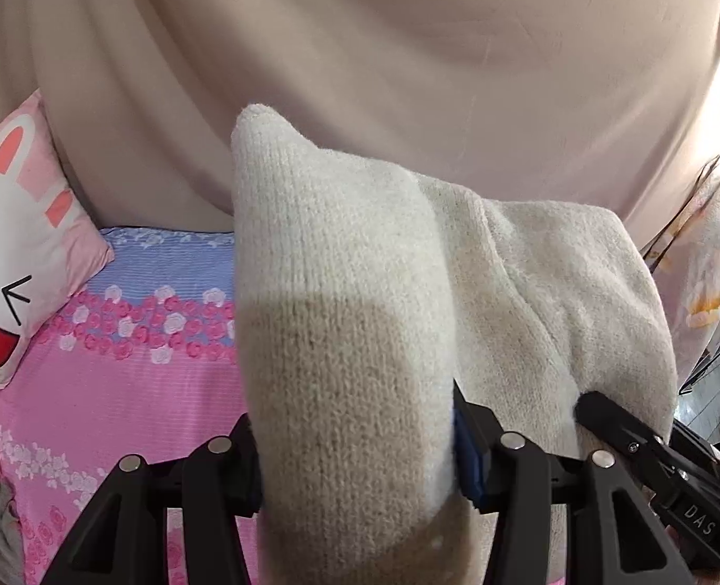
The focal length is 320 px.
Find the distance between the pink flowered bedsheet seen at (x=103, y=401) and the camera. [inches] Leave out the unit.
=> 13.2
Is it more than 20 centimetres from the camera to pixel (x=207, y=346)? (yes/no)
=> yes
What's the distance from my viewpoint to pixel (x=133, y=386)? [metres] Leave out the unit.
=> 0.364
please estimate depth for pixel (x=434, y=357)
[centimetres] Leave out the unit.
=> 9.8
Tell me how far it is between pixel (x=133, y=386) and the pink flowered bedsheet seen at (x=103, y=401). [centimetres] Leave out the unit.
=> 5.8
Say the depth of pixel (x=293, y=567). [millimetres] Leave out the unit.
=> 64
